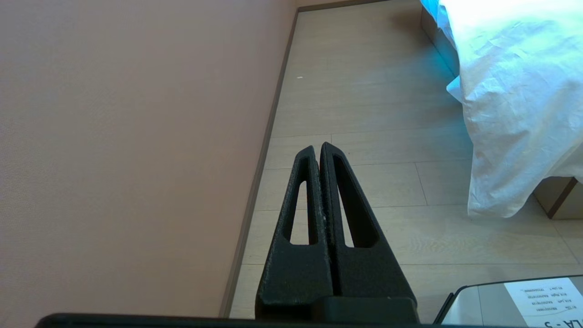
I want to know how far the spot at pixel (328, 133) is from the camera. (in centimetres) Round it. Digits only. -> 121
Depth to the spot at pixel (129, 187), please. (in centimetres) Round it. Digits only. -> 42
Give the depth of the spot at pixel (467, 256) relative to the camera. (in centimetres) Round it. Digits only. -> 78
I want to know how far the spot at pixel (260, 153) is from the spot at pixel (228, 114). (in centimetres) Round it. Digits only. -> 33
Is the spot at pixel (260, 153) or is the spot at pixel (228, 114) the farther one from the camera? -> spot at pixel (260, 153)
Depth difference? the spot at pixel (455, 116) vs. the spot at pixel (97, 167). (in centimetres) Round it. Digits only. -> 80
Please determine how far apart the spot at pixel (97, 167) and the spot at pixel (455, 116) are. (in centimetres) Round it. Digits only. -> 121
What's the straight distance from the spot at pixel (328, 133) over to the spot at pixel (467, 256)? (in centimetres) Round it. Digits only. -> 66
